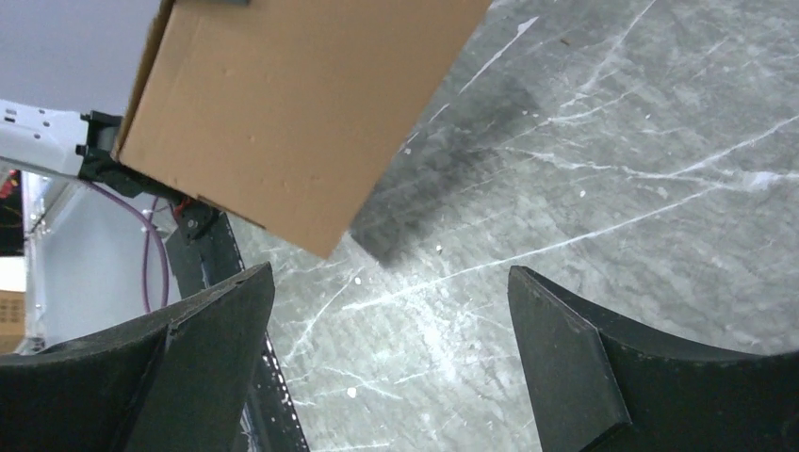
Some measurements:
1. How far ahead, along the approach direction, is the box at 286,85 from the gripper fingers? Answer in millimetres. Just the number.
191
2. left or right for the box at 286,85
left
